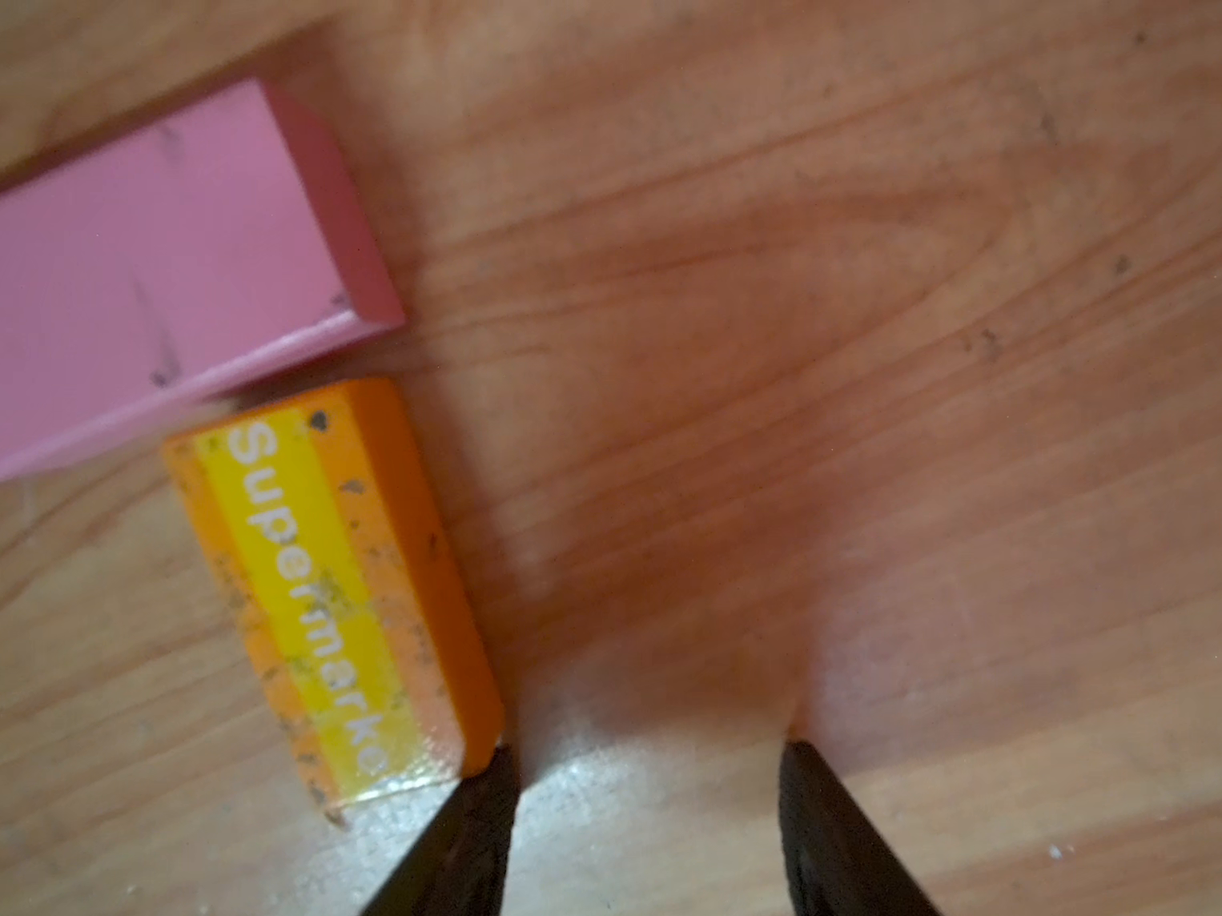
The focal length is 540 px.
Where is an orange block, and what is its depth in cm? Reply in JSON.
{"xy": [306, 492], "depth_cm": 7.6}
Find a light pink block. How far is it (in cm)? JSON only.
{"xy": [172, 268], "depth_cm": 7.1}
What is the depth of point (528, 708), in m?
0.10
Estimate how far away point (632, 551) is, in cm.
9.2
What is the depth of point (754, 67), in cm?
8.0
